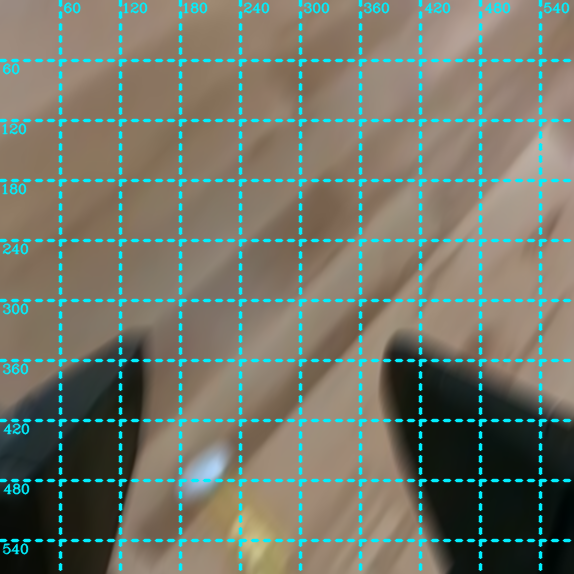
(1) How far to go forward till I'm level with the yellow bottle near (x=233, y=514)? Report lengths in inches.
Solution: roughly 5.3 inches
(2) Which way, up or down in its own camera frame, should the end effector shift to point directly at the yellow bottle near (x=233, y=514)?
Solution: down
